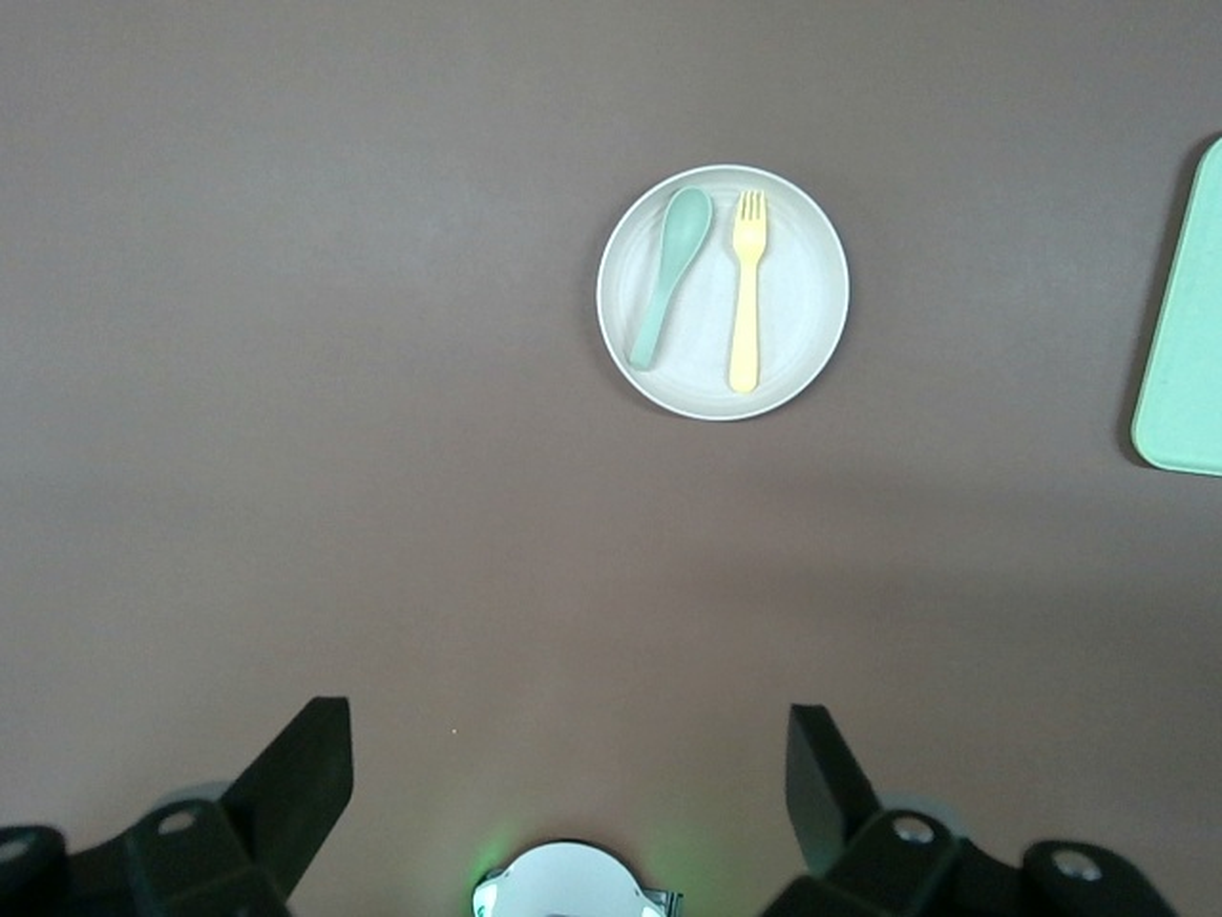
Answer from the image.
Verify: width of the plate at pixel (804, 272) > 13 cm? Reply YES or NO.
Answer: YES
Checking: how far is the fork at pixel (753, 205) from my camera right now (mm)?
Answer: Approx. 588 mm
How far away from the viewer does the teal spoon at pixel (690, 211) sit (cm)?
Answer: Approx. 58.7 cm
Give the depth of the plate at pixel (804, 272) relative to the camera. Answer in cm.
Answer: Approx. 60.1 cm
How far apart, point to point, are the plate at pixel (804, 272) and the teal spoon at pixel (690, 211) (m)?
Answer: Approx. 0.106 m
